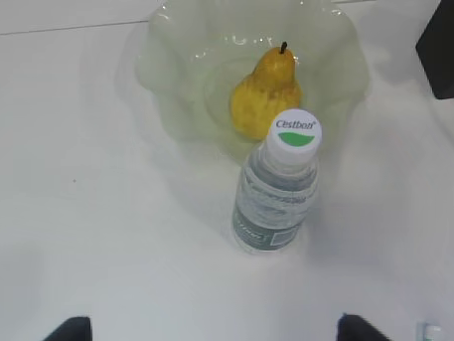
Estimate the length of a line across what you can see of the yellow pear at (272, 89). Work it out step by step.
Actual size: about 7.6 cm
Endpoints: (235, 127), (294, 67)
Size in the image = sqrt((294 - 235)^2 + (127 - 67)^2) = 84 px
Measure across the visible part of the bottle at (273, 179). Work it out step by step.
Actual size: about 5.5 cm
Endpoints: (241, 174), (316, 187)
Size in the image = sqrt((316 - 241)^2 + (187 - 174)^2) = 76 px
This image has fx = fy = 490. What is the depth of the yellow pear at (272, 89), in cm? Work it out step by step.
Distance = focal length * actual size / size in the image = 490 * 7.6 / 84 = 44.3 cm
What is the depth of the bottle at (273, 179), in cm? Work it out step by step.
Distance = focal length * actual size / size in the image = 490 * 5.5 / 76 = 35.5 cm
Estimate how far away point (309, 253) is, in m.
0.46
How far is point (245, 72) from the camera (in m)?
0.53
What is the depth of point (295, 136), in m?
0.29
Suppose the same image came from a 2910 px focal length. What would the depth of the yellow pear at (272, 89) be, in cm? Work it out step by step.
Distance = focal length * actual size / size in the image = 2910 * 7.6 / 84 = 263.3 cm
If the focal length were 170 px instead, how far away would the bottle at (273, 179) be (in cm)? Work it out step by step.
Distance = focal length * actual size / size in the image = 170 * 5.5 / 76 = 12.3 cm
